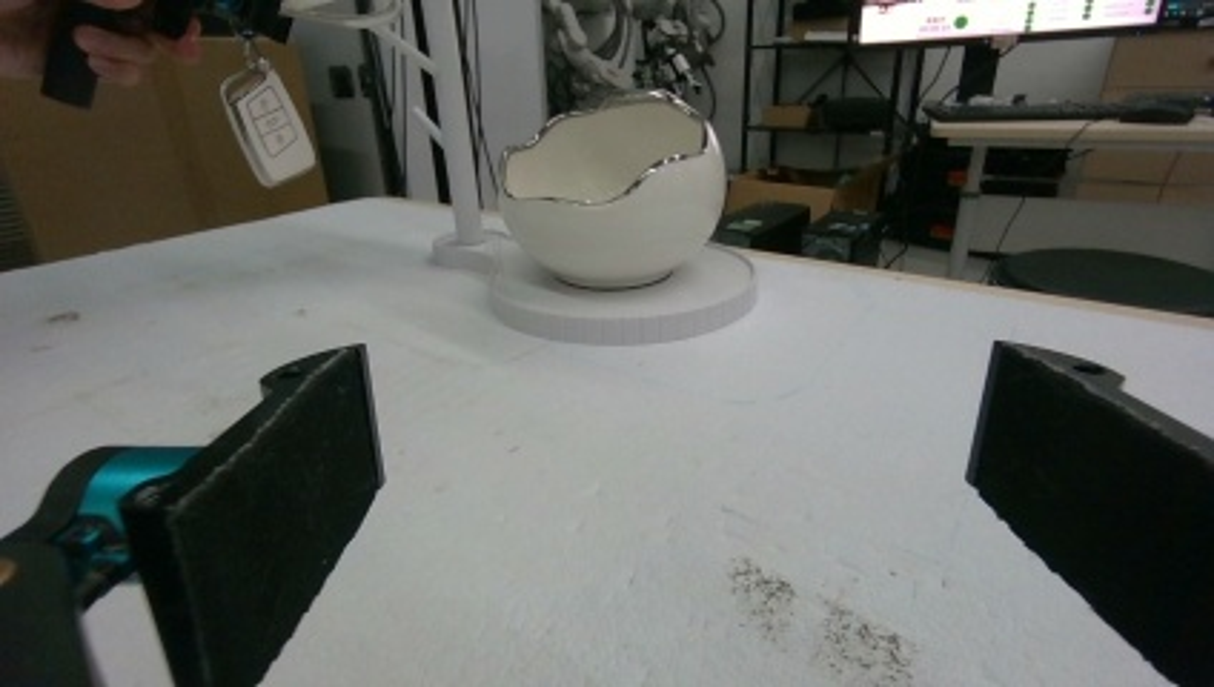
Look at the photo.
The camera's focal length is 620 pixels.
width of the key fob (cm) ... 3.4
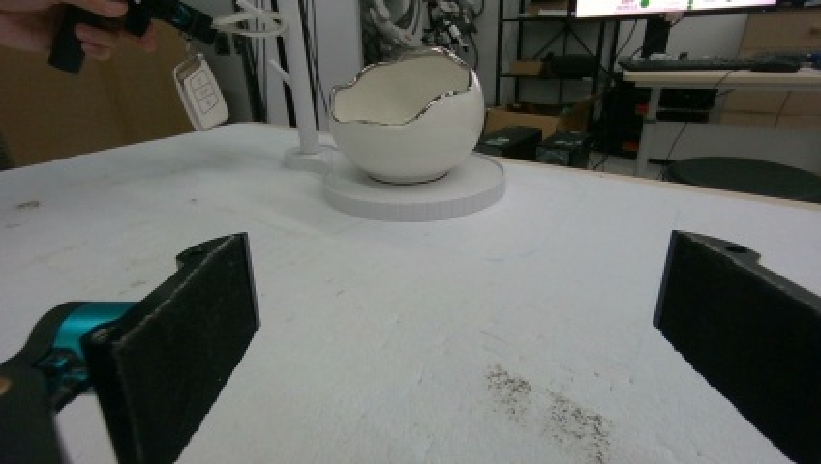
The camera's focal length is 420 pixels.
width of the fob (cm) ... 3.8
